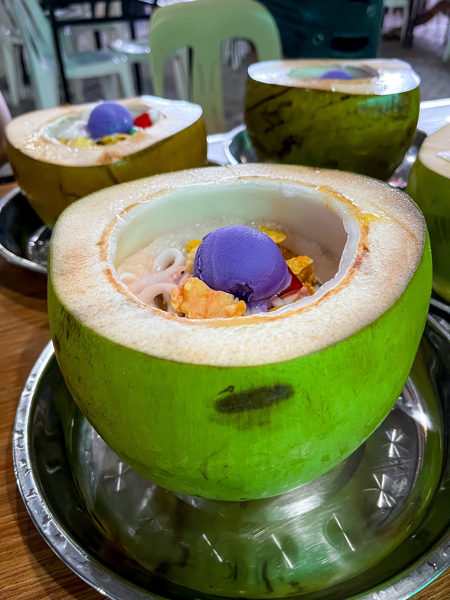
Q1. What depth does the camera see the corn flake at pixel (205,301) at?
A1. around 0.348 meters

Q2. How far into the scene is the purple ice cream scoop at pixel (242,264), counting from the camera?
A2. around 0.356 meters

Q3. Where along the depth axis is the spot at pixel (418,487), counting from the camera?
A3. around 0.360 meters

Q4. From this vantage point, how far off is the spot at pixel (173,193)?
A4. around 0.398 meters

